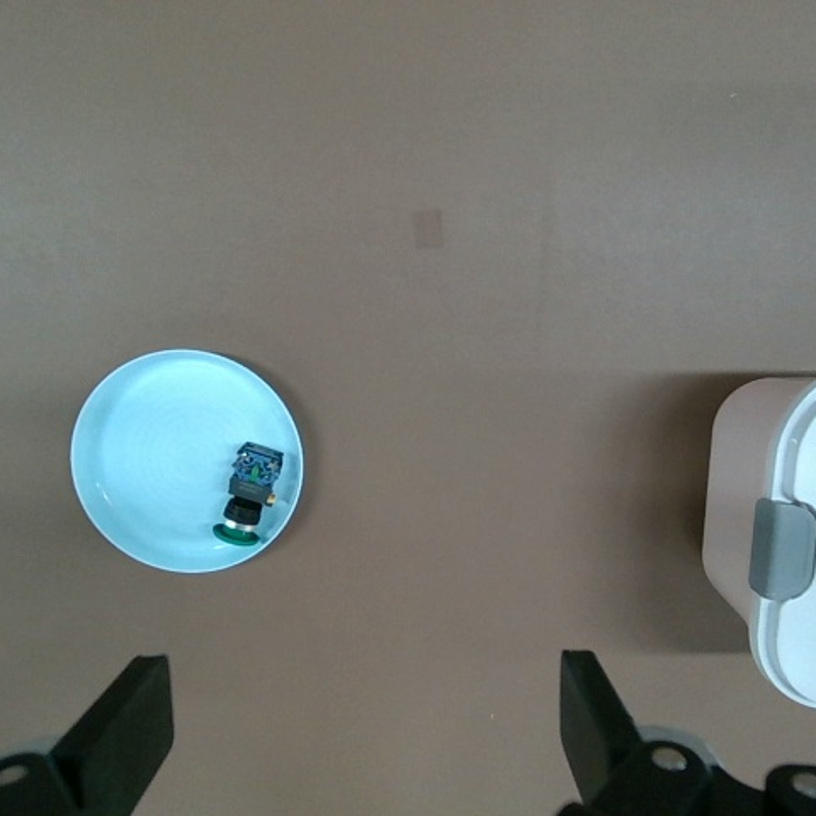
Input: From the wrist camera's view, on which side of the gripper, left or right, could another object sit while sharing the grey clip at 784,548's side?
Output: Right
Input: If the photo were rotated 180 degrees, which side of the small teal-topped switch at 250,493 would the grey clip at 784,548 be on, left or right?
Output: Left
